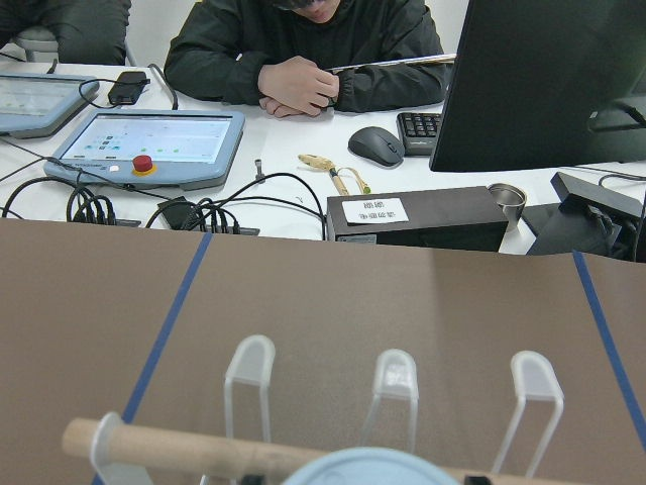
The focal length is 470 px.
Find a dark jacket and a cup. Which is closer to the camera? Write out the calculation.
Dark jacket: at (368, 30), depth ≈ 101.0 cm
Cup: at (510, 197), depth ≈ 68.7 cm
Compare the depths: 68.7 < 101.0
Closer: cup
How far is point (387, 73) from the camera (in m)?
0.932
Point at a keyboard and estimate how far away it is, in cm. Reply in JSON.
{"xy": [418, 128], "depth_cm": 87.6}
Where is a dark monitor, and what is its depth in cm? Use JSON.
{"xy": [548, 85], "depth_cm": 49.2}
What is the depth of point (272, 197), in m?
0.735
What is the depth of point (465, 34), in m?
0.447
